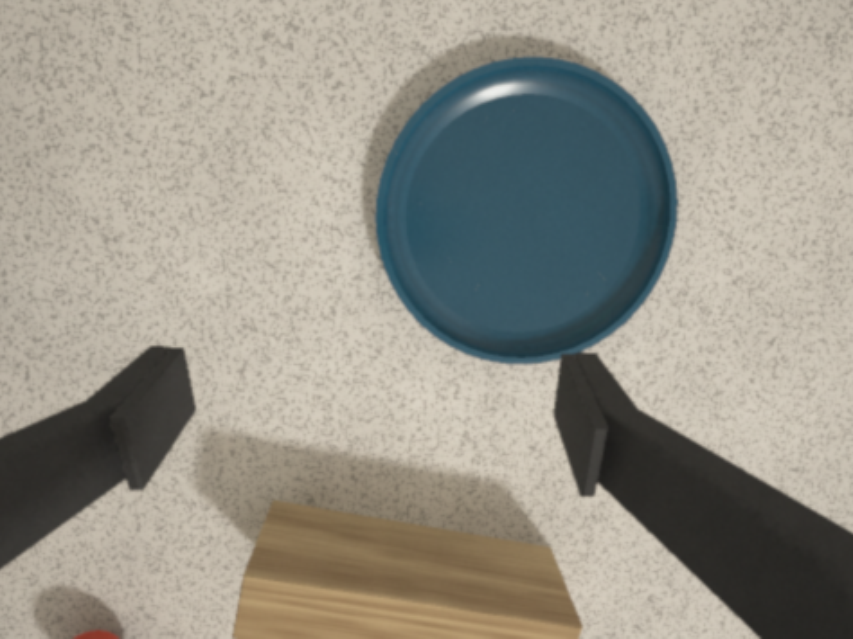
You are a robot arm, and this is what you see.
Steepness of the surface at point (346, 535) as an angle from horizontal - 90°
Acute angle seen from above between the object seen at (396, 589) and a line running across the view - 13°
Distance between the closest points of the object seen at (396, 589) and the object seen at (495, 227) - 0.107 metres
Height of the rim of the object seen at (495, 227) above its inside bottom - 0.010 metres
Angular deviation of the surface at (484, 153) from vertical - 90°
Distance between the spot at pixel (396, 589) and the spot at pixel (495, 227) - 0.180 metres
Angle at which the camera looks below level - 75°
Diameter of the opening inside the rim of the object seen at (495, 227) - 0.140 metres
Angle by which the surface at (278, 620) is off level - 0°
